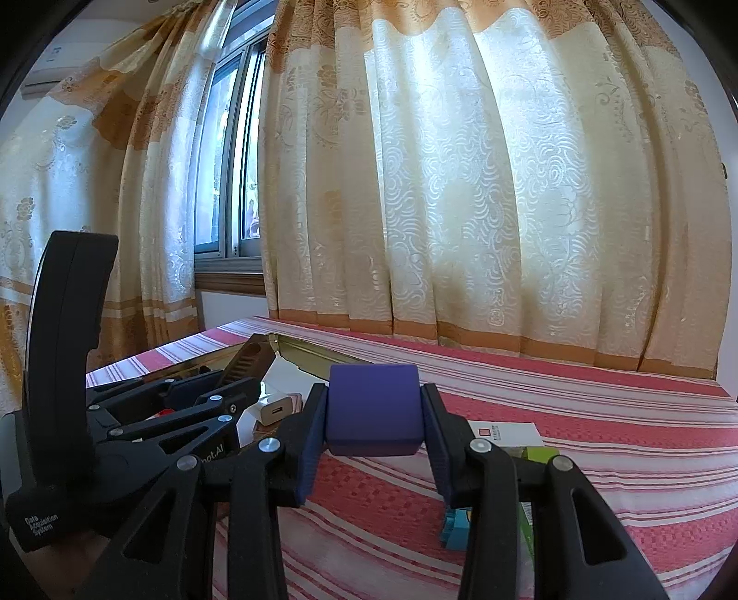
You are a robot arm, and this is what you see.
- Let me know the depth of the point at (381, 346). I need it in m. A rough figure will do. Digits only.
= 0.52
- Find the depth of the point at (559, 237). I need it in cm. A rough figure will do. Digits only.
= 37
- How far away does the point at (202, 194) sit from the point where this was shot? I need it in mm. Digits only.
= 863
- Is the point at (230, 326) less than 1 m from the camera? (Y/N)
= Y
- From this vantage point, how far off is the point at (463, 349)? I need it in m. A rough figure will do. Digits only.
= 0.50
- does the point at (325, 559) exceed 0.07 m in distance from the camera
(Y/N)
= Y
